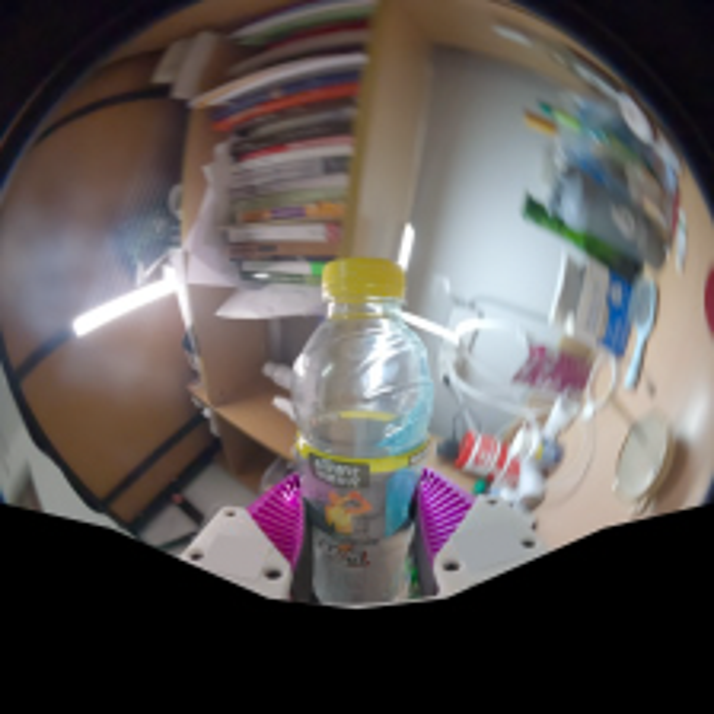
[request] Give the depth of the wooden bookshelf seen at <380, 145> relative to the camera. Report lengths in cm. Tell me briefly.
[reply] Around 26.7 cm.
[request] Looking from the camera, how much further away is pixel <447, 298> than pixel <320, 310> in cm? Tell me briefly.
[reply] 22.7 cm farther.
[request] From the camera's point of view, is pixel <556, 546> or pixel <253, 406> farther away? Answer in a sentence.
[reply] Pixel <253, 406> is the farther one.
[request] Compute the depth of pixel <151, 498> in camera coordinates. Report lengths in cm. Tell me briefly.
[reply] Somewhere near 71.0 cm.
